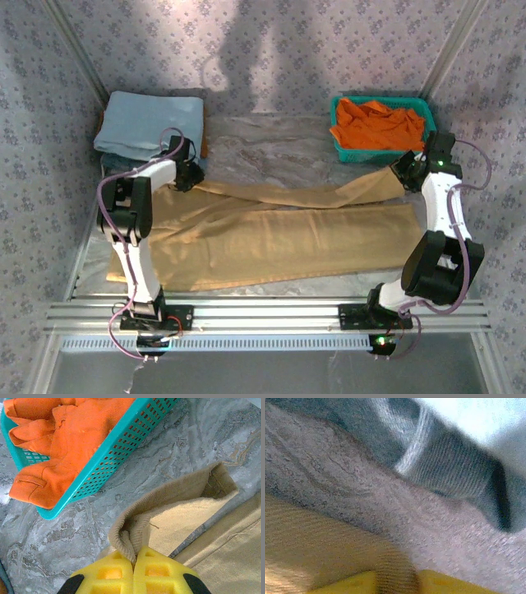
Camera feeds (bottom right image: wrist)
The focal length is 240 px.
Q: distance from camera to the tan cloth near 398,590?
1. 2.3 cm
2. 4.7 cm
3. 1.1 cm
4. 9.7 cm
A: 4
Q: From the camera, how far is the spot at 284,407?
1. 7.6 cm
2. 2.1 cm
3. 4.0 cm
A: 1
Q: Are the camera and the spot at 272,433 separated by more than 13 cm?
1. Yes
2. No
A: 2
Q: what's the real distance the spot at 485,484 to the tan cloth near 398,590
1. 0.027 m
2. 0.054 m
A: 2
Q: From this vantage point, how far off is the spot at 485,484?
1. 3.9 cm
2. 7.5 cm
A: 2
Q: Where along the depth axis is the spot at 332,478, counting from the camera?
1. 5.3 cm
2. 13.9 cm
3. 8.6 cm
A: 3
